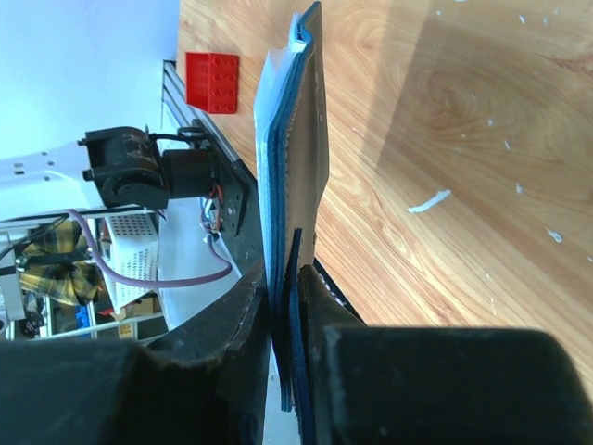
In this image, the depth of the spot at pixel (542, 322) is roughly 7.1 in.
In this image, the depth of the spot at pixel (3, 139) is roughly 26.1 in.
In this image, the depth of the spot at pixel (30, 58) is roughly 24.0 in.
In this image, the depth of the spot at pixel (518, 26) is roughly 6.8 in.
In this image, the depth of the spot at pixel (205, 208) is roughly 21.9 in.
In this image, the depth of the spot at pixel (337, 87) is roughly 11.4 in.
